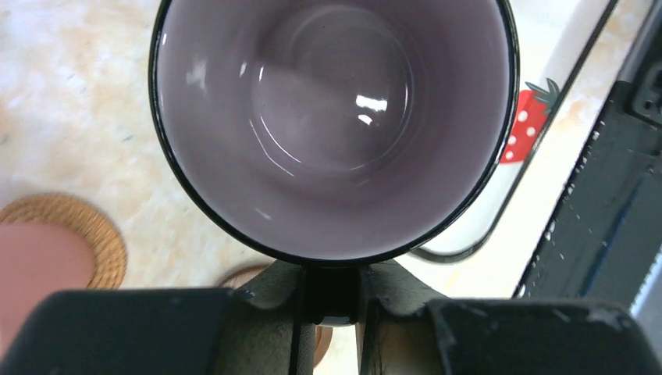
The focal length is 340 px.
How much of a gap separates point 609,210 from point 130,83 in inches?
16.74

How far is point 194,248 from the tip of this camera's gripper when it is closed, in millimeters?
172

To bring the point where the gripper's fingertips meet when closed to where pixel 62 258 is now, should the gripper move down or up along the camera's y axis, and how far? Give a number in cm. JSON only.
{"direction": "down", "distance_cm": 3.1}

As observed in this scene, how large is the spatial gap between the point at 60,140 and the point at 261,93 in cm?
21.3

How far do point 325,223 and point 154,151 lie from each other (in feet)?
0.677

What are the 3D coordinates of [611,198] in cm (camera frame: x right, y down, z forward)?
(25.6, 1.0, 31.0)

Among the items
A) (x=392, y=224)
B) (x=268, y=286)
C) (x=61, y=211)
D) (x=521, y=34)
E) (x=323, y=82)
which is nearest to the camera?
(x=268, y=286)

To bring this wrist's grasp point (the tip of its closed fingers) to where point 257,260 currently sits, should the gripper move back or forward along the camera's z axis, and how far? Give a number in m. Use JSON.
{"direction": "forward", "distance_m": 0.133}

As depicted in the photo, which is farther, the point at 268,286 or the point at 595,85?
the point at 595,85

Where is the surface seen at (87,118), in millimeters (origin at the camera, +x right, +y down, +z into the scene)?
(-185, -51, 248)

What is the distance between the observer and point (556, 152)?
0.300m

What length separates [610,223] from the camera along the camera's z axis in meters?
0.314

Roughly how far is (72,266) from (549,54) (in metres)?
0.407

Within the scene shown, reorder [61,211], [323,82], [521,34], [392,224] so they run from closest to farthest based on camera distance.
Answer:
[392,224]
[323,82]
[61,211]
[521,34]

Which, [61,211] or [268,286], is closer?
[268,286]

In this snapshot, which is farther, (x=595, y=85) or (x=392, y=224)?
(x=595, y=85)

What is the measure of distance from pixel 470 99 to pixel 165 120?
0.280ft

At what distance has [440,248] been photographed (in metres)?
0.297

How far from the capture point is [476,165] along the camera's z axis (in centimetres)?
9.1

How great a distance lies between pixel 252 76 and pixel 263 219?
5.7 cm

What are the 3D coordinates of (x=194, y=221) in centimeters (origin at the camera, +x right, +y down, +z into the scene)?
(-11.4, 2.7, 27.0)

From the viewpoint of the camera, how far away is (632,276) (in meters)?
0.325

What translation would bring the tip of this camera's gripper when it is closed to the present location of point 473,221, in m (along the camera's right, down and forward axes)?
(0.118, 0.010, 0.142)

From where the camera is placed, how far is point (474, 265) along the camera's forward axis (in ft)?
1.007

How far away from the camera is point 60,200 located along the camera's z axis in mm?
251

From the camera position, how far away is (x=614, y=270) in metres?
0.322

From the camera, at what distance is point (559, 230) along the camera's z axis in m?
0.310
